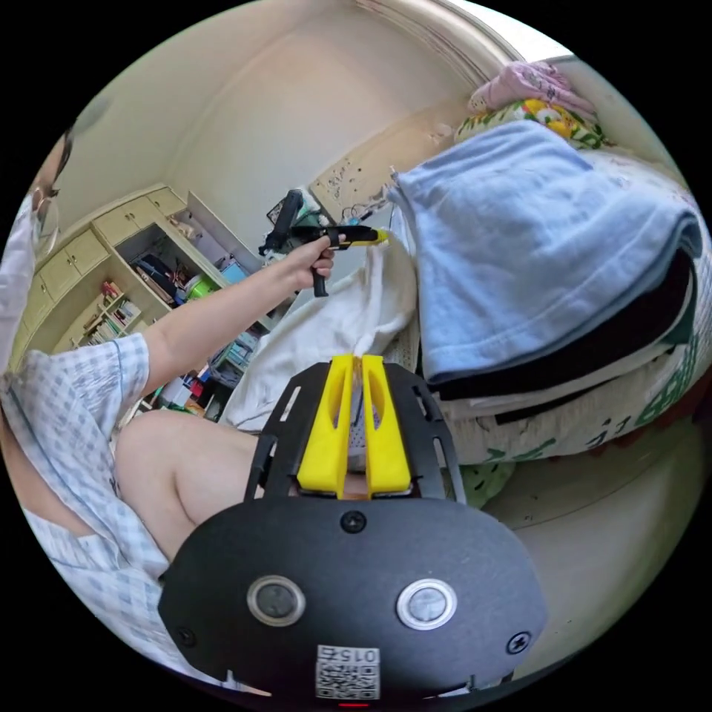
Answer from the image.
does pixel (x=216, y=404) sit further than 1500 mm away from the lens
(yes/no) yes
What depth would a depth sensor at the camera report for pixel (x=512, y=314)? 128 mm
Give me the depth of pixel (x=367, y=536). 41 mm
